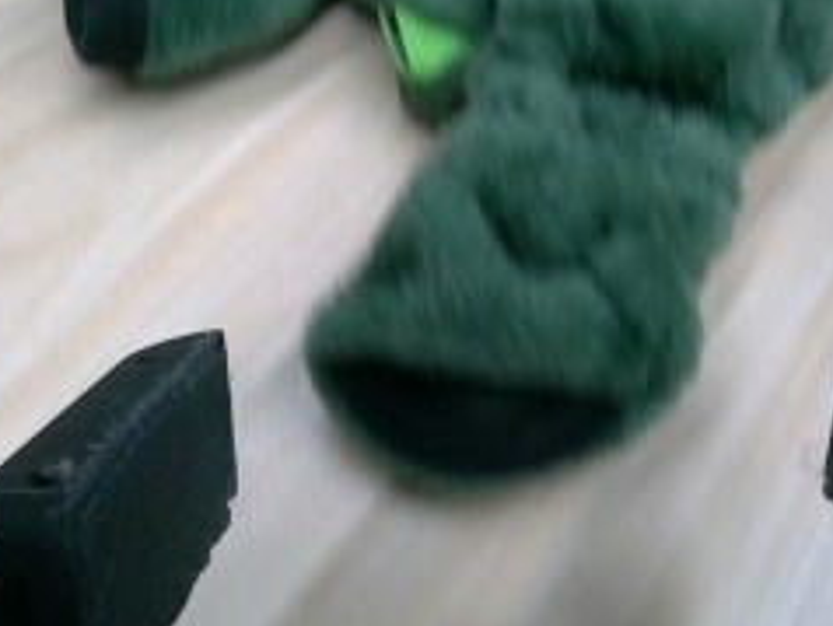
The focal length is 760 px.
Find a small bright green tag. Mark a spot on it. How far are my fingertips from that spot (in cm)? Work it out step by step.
Where the fingertips would meet: pixel (530, 376), depth: about 11.4 cm
Small bright green tag: pixel (425, 43), depth: about 16.3 cm
Ahead = object depth - fingertip depth = 16.3 - 11.4 = 4.9 cm
Right of the fingertips: about -1.8 cm
Down from the fingertips: about -6.8 cm
Straight-line distance = sqrt(ahead^2 + right^2 + down^2) = sqrt(4.9^2 + (-1.8)^2 + (-6.8)^2) = 8.6 cm
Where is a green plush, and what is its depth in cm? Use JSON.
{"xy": [617, 36], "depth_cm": 15.2}
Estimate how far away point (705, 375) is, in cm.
14.5
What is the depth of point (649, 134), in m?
0.143
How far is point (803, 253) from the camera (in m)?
0.160
